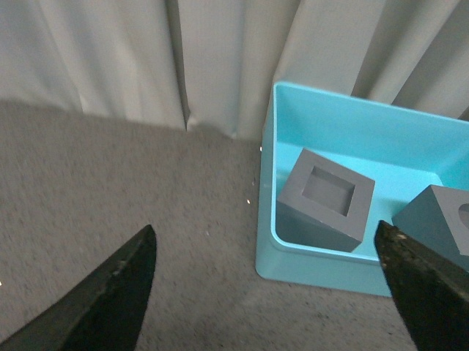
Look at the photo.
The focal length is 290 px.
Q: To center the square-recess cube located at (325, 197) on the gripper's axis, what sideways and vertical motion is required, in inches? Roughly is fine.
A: 3 inches to the right / 4 inches down
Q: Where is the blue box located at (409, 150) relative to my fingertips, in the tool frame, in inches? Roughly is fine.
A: 10 inches to the right / 5 inches down / 13 inches forward
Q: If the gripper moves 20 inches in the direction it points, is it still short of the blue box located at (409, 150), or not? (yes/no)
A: no
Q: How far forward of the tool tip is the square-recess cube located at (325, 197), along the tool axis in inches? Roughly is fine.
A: 7 inches
